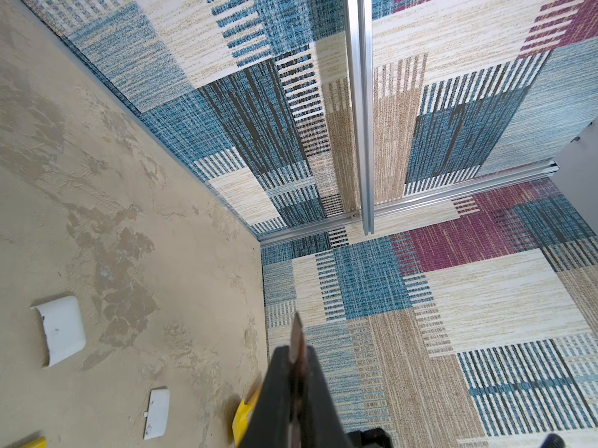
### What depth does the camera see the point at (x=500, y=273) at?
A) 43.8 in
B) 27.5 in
B

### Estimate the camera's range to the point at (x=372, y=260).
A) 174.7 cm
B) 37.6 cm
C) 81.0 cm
C

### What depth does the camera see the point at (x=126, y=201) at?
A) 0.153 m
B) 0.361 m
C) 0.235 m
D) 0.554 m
B

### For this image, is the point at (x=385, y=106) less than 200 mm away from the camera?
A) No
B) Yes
A

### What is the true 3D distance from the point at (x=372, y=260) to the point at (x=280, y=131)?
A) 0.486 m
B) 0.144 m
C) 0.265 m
A

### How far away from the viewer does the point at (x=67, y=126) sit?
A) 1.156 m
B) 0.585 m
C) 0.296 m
C

